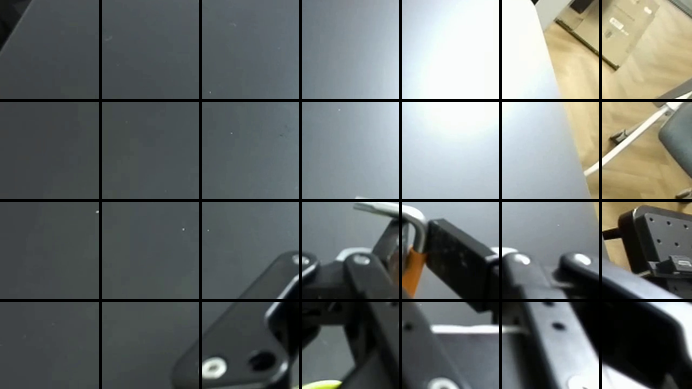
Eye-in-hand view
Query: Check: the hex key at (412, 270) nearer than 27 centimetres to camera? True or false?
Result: true
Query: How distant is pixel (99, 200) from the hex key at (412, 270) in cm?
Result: 33.4
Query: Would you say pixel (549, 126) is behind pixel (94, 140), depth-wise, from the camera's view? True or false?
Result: true
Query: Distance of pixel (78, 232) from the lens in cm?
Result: 33.6
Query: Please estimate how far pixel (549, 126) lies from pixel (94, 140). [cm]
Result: 56.8
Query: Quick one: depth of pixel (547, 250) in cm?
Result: 46.9
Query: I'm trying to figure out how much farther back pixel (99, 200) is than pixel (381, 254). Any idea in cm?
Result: 21.8
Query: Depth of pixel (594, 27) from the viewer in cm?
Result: 233.1
